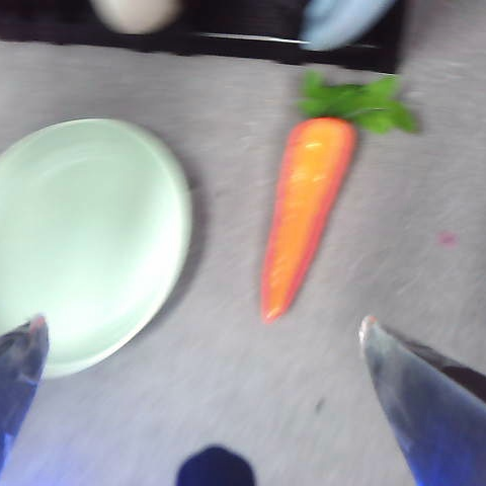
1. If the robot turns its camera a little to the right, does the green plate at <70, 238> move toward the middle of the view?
no
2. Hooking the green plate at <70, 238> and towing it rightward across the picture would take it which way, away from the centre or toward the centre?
toward the centre
